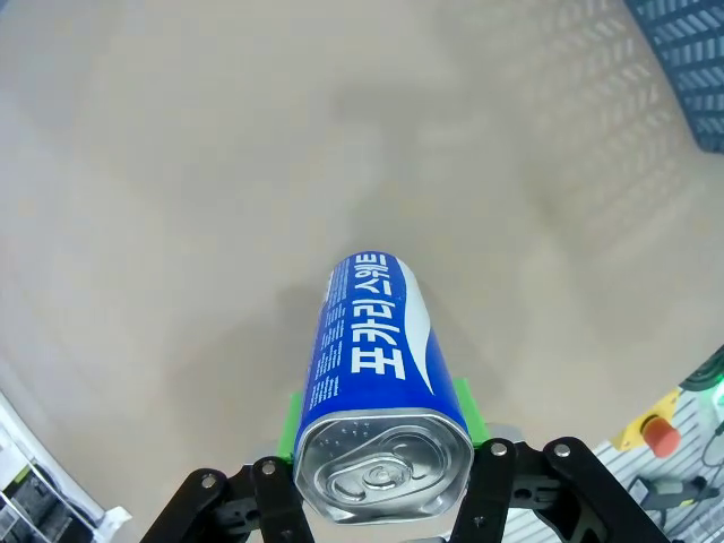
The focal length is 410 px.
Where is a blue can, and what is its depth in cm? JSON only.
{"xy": [382, 449], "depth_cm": 10.7}
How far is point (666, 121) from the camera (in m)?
0.22
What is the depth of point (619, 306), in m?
0.25
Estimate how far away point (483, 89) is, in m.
0.22
